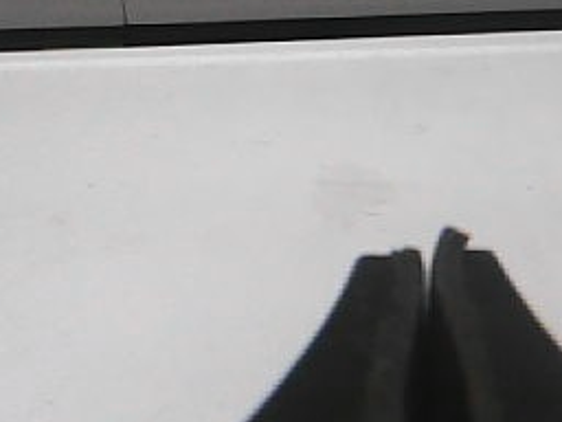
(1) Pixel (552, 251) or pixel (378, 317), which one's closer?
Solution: pixel (378, 317)
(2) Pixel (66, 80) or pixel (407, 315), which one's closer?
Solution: pixel (407, 315)
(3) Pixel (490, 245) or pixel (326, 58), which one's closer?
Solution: pixel (490, 245)
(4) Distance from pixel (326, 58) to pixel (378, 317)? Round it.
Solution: around 0.50 meters
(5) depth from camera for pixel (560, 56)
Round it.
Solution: around 0.59 meters
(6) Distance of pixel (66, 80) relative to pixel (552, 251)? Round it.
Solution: around 0.28 meters
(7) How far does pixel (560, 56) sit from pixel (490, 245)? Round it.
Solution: around 0.16 meters
